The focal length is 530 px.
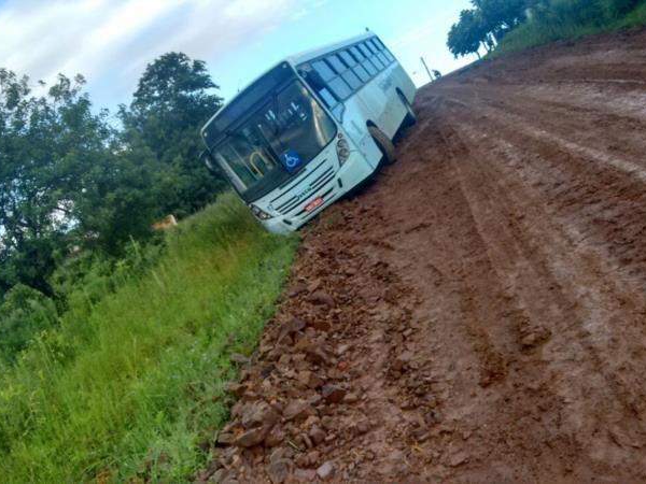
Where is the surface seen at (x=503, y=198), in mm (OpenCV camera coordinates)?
(2189, -531, 6477)

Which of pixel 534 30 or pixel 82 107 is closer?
pixel 82 107

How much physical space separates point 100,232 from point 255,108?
5.15 metres

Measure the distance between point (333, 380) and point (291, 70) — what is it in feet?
23.1

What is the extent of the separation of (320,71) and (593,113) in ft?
17.1

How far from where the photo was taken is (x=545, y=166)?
6.82 m

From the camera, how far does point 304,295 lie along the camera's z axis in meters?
6.43

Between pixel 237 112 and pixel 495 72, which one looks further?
pixel 495 72

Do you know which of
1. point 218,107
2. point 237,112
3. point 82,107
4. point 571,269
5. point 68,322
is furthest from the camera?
point 218,107

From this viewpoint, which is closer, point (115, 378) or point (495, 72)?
point (115, 378)

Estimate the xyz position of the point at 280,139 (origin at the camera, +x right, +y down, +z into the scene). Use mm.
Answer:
(-812, -1959, 10091)

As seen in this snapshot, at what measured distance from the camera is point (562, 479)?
2635 millimetres

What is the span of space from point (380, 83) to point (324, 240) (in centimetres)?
771

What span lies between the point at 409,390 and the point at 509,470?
1149 mm

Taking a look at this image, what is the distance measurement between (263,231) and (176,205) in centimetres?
1537

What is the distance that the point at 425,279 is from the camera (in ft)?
18.2

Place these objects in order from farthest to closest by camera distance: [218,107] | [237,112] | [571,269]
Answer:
[218,107]
[237,112]
[571,269]

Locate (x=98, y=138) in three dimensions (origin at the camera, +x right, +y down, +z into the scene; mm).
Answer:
(-5896, -2730, 13846)

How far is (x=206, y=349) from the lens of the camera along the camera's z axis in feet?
19.6

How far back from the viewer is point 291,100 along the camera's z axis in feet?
32.8

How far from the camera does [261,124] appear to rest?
10163mm

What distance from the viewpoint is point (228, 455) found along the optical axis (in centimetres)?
384

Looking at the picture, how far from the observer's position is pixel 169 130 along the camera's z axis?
30.6 metres
